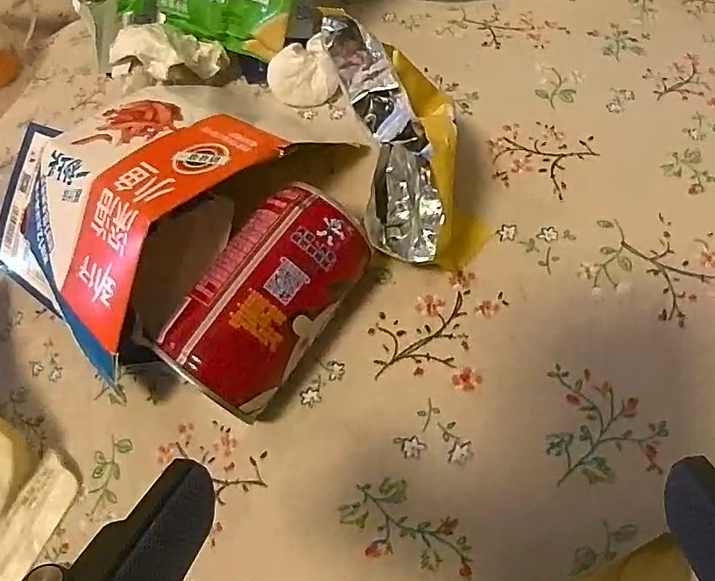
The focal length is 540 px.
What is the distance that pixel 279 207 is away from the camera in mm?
204

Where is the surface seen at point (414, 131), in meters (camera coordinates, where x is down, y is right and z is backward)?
(-0.060, 0.020, -0.196)

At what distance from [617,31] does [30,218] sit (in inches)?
14.39

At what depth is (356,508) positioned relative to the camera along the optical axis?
0.190m

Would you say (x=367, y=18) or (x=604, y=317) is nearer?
(x=604, y=317)

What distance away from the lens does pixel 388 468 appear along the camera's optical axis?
0.641 feet

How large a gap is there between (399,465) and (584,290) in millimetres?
104

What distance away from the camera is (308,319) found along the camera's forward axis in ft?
0.659

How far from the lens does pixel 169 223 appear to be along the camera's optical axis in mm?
213

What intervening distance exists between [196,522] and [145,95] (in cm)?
24.2

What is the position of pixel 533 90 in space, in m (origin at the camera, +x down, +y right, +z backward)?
(-0.112, 0.094, -0.274)

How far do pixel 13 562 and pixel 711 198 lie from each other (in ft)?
1.297

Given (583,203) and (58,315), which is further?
(58,315)

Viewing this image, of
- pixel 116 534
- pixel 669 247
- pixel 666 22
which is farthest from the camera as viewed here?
pixel 666 22

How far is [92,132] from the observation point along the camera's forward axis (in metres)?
0.243

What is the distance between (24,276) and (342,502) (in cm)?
21.5

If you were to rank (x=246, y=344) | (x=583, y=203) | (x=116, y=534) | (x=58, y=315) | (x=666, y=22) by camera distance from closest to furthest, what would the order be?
(x=116, y=534) → (x=246, y=344) → (x=583, y=203) → (x=58, y=315) → (x=666, y=22)

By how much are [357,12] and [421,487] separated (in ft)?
1.023

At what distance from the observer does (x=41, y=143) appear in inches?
10.55

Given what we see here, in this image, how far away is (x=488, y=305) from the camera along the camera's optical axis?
0.218 metres

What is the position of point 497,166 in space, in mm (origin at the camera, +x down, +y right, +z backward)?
(-61, 67, -252)

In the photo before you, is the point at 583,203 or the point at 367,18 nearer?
the point at 583,203

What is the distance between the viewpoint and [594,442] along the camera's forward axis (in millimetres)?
179
